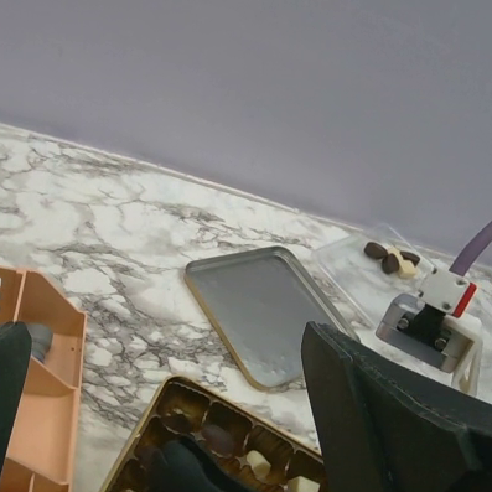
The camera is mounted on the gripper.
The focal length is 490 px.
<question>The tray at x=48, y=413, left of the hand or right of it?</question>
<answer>left</answer>
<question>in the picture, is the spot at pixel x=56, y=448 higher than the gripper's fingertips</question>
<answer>no</answer>
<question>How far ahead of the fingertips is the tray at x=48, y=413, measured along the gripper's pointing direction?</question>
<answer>around 9.1cm</answer>
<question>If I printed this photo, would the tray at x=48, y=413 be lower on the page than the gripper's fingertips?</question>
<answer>yes</answer>
